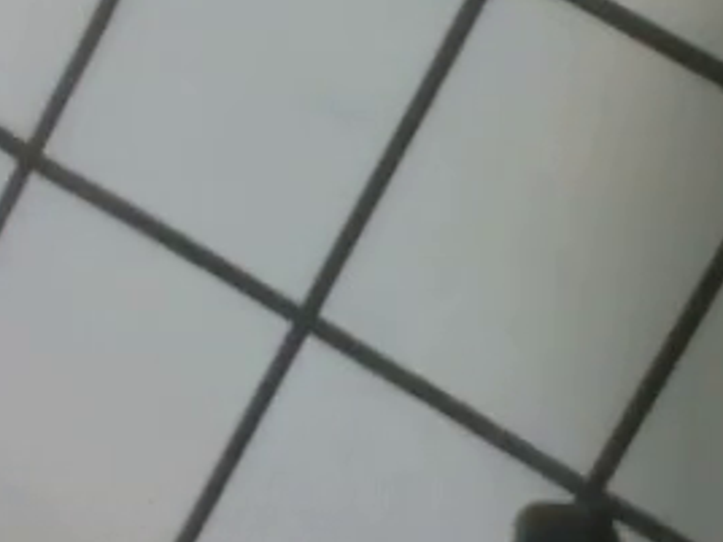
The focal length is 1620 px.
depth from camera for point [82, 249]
Approx. 19.7 cm
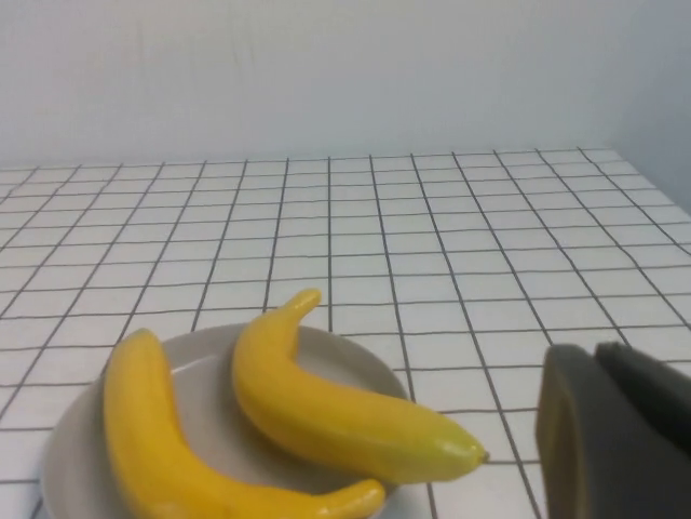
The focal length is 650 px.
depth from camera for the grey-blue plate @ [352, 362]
Approx. 41.5 cm
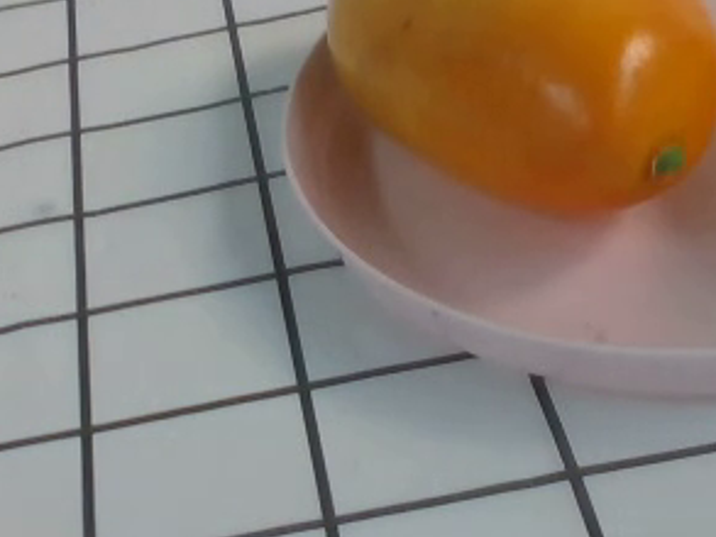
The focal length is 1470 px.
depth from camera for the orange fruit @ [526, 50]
Approx. 30.3 cm
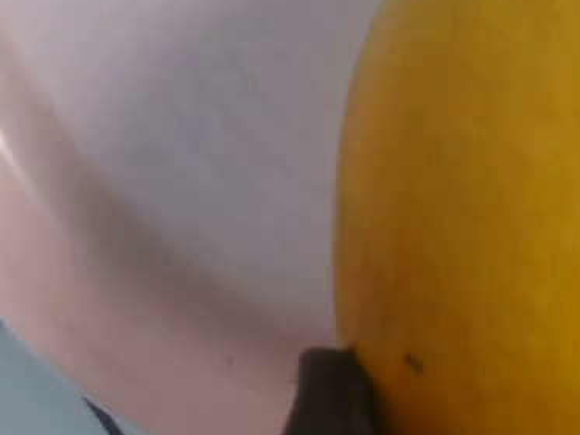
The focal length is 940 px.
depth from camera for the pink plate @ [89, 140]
Approx. 16.5 cm
